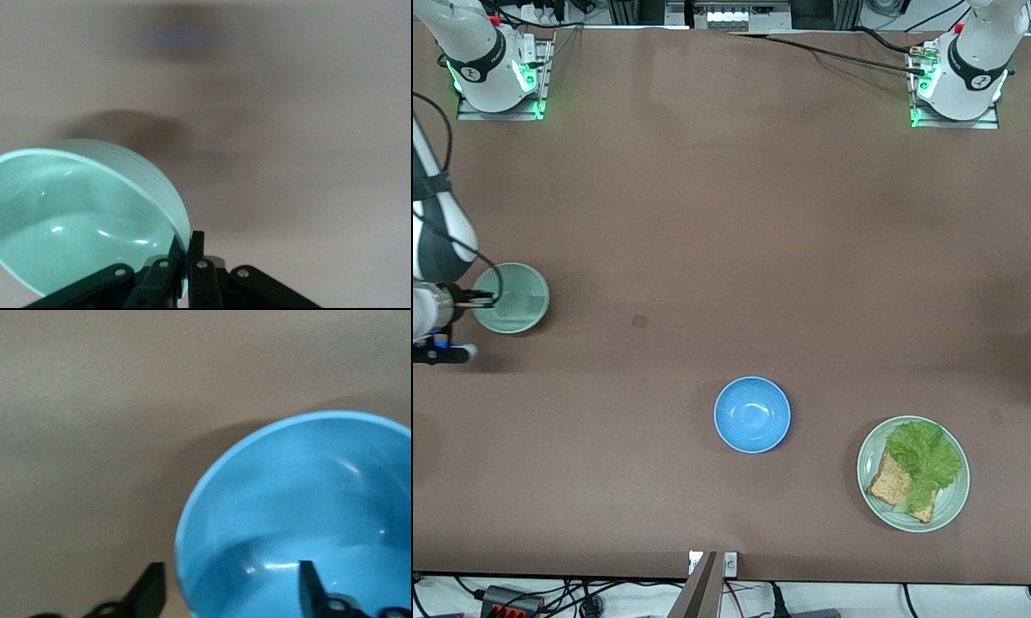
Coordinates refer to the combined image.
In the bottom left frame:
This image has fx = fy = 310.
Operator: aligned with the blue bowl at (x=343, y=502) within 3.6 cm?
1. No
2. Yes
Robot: 1. No
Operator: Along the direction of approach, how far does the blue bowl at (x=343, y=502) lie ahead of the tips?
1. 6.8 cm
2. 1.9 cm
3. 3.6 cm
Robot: 2. 1.9 cm
